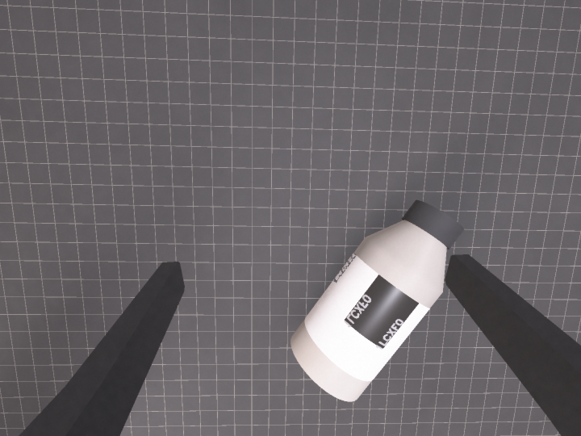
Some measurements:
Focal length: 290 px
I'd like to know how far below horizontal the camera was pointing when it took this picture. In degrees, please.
80
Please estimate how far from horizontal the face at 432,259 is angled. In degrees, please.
29
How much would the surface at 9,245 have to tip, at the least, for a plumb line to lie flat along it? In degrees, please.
90
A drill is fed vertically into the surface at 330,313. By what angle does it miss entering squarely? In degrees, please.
61
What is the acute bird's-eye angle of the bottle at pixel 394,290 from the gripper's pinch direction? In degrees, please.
54
